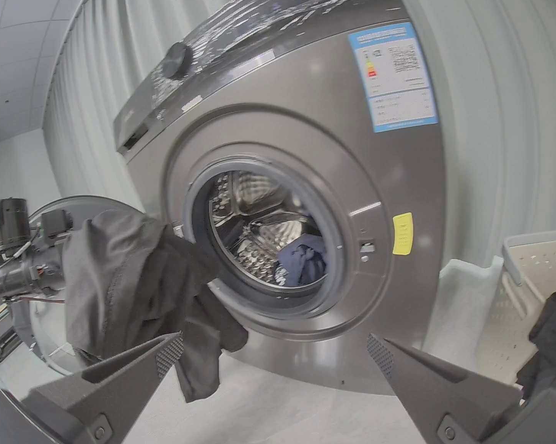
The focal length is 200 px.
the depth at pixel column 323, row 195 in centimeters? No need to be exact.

about 25 cm

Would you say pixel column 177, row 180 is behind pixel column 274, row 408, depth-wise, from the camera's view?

nope

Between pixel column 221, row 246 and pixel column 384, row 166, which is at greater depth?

pixel column 221, row 246

